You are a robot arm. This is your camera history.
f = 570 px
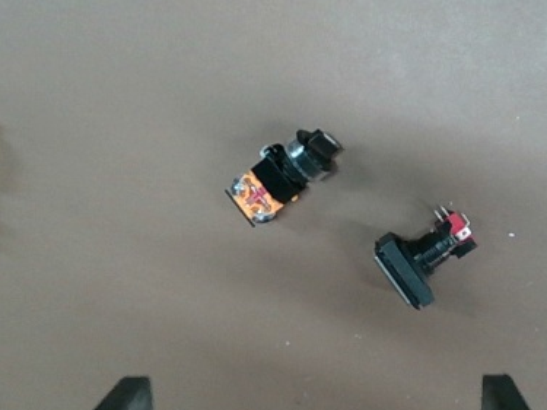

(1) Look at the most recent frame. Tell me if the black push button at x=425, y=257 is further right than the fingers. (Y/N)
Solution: Y
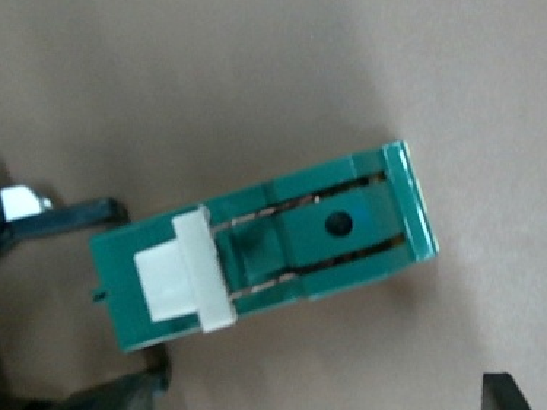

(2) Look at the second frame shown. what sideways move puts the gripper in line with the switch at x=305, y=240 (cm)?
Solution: 0.4 centimetres left
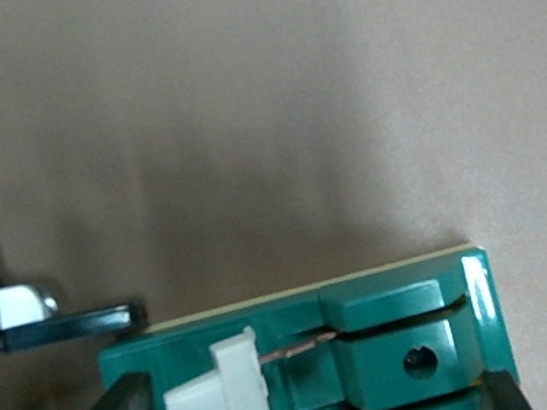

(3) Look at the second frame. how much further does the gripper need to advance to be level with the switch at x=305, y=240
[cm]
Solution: 2.3 centimetres
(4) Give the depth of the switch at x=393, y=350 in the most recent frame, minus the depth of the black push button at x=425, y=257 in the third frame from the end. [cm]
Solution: -22.7 centimetres
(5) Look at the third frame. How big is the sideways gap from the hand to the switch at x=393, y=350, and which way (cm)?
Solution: 2.1 centimetres right
